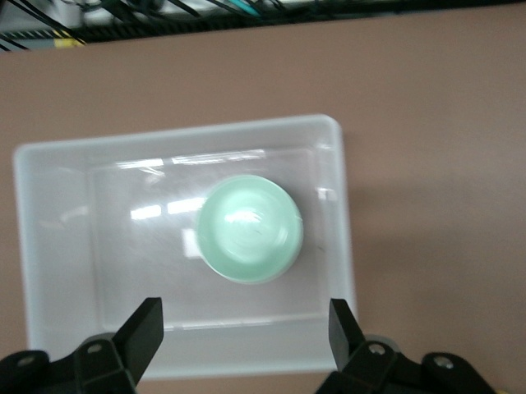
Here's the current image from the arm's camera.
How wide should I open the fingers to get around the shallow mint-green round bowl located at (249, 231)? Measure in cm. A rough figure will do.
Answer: 13 cm, roughly.
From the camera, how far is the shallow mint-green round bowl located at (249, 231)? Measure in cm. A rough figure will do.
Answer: I'd estimate 40 cm.
